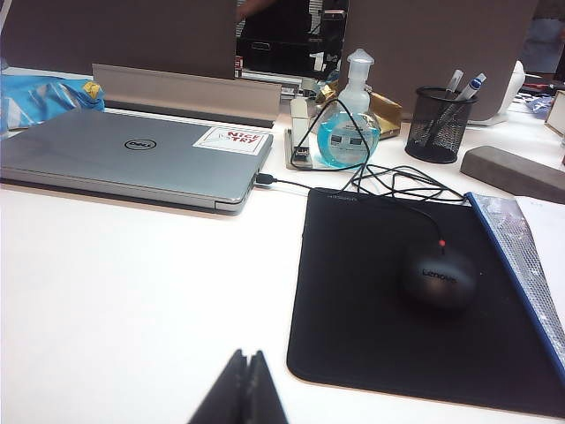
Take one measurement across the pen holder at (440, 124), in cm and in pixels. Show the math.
Real span ≈ 8.0 cm
Edges: (413, 118), (463, 134)
Span in the image = √((463 - 413)² + (134 - 118)²) = 52 px
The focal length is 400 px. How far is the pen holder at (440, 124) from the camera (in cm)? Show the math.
Depth = focal length · real span / span in the image = 400 · 8.0 / 52 = 61.5 cm
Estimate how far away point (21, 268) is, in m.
0.339
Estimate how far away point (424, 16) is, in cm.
71.6
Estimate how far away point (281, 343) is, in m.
0.294
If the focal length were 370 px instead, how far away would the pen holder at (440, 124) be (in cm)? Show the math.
Depth = focal length · real span / span in the image = 370 · 8.0 / 52 = 56.9 cm
